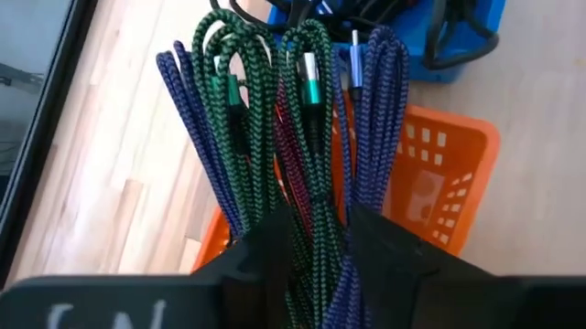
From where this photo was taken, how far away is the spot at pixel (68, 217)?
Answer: 31.4 cm
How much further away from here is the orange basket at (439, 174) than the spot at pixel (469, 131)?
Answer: 4.6 cm
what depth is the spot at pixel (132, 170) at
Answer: 28.5 cm
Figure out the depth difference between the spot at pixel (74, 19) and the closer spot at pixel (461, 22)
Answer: 22.1 cm
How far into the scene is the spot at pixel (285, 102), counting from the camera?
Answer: 13.5 cm
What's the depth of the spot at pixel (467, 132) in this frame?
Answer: 12.2 cm
